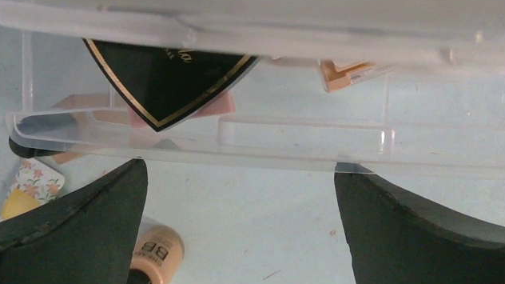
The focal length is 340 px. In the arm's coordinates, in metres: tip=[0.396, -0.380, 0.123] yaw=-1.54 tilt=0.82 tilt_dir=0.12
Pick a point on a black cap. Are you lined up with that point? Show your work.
Black cap: at (139, 282)
Going straight down, the gripper lands at: (256, 137)
Error right in the picture ≈ -0.068 m
Error up in the picture ≈ -0.082 m
Picture right, in the arm's axes = (cos(yaw), sin(yaw)) = (cos(-1.54), sin(-1.54)) = (0.031, -1.000)
Picture up, in the arm's axes = (-sin(yaw), cos(yaw)) = (1.000, 0.031)
Move = error right · picture right + error up · picture up = -0.068 · (0.031, -1.000) + (-0.082) · (1.000, 0.031) = (-0.084, 0.065) m
New position = tip + move = (0.396, -0.380) + (-0.084, 0.065) = (0.312, -0.315) m
Length of the move = √((-0.084)² + 0.065²) = 0.106 m
Lined up (within 0.02 m)? 0.106 ≥ 0.02, so no
